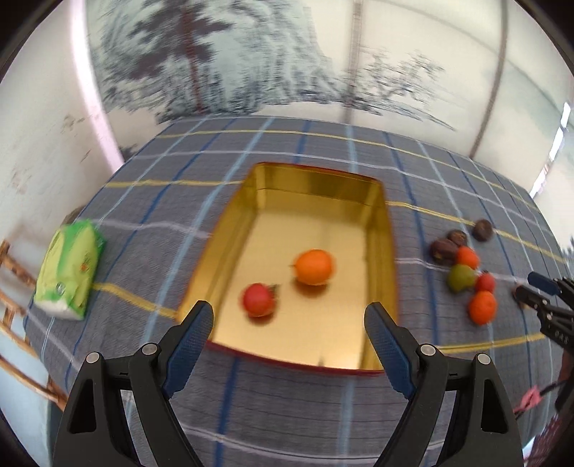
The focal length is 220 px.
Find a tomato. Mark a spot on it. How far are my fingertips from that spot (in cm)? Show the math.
Where the fingertips would meet: at (287, 300), depth: about 13.1 cm
Tomato: at (259, 300), depth: about 18.7 cm
Forward = object depth - fingertip depth = 18.7 - 13.1 = 5.6 cm
Right of the fingertips: about -2.5 cm
Down from the fingertips: about 1.6 cm
Total distance = sqrt(forward^2 + right^2 + down^2) = sqrt(5.6^2 + (-2.5)^2 + 1.6^2) = 6.3 cm
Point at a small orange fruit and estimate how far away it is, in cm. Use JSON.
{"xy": [467, 257], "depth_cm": 21.3}
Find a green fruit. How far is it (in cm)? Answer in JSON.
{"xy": [461, 277], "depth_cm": 19.6}
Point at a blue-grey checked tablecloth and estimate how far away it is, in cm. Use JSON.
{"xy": [287, 413], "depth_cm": 14.6}
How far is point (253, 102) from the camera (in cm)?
59.9
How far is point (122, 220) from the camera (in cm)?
28.5
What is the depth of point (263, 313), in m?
0.189
